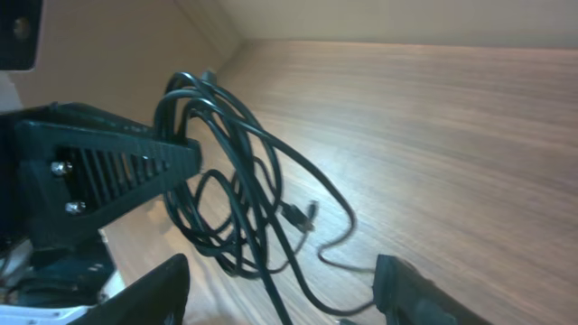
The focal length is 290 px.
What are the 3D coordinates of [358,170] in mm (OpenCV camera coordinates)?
(130, 15, 522)

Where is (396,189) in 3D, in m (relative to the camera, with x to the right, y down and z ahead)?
(0.176, 0.044, 0.468)

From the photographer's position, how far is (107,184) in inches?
5.60

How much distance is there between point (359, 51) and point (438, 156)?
13.87 inches

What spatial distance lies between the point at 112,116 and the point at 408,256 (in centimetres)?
39.6

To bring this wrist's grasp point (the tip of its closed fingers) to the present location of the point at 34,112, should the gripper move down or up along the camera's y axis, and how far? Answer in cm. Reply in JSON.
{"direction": "up", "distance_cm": 5.8}

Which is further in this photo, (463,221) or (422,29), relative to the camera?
(422,29)

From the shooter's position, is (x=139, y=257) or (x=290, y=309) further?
(x=139, y=257)

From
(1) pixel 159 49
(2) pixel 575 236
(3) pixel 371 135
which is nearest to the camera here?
(2) pixel 575 236

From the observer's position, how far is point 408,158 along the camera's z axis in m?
0.485

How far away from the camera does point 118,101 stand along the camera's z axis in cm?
85.4

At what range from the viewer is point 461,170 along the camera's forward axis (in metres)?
0.430

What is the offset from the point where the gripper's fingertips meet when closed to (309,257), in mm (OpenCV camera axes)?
(39, 124, 388)

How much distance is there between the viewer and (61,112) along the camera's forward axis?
0.144 meters

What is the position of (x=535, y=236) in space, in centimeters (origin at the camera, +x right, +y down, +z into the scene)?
(29.9, 8.9, 34.7)

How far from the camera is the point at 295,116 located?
68.8 cm

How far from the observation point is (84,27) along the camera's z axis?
0.753 metres

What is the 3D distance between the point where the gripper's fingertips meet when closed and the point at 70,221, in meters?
0.113

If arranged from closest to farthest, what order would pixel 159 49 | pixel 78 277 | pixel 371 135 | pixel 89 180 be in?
pixel 89 180 → pixel 371 135 → pixel 159 49 → pixel 78 277

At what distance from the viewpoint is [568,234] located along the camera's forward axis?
334 mm

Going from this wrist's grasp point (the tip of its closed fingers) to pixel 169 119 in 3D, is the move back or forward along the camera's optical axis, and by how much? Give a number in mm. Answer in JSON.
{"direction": "forward", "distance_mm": 54}

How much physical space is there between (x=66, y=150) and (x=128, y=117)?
33.47 inches

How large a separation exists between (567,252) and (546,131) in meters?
0.167

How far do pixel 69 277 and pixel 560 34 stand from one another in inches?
100.49

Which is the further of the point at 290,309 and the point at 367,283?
the point at 290,309

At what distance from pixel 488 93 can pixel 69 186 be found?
0.559 m

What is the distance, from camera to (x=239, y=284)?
20.68 inches
